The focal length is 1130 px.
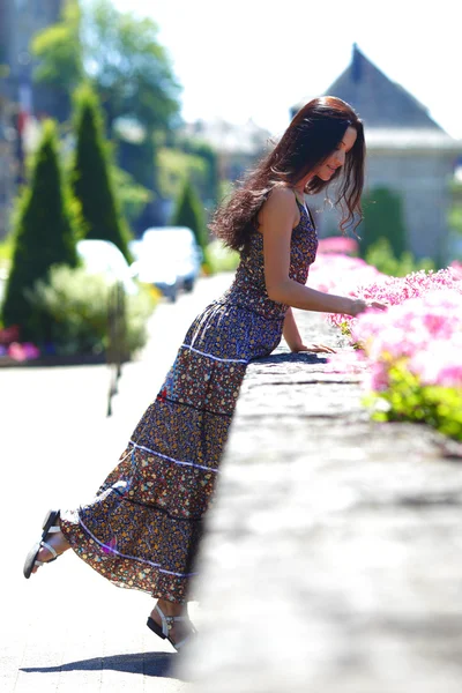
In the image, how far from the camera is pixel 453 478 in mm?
1923

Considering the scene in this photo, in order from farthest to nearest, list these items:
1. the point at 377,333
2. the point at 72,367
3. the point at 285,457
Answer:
1. the point at 72,367
2. the point at 377,333
3. the point at 285,457

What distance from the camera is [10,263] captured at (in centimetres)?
1666

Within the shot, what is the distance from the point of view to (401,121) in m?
51.4

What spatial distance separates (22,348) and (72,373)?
188 cm

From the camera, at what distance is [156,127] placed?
262 feet

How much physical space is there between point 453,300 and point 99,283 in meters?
13.3

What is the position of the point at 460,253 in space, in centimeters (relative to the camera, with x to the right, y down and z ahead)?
(1594, -646, 7888)

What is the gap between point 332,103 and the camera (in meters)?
3.93

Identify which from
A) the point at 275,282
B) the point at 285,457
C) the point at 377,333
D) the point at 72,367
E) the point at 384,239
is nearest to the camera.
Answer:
the point at 285,457

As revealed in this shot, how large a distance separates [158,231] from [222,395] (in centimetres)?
3171

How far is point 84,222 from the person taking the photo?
22.3 meters

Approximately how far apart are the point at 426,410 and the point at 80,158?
20.8 metres

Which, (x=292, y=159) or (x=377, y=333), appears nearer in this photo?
(x=377, y=333)

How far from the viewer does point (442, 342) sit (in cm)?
237

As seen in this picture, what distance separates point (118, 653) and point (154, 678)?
11.9 inches

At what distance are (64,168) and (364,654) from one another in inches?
653

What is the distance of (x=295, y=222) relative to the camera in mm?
3930

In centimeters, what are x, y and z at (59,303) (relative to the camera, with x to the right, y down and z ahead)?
(-241, -61, 1592)

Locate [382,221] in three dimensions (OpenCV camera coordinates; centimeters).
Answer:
(656, -542, 4903)

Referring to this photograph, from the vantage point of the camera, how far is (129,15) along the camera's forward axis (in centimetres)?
7938

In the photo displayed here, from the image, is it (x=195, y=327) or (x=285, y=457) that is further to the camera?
(x=195, y=327)

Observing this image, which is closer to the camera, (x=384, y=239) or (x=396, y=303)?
(x=396, y=303)
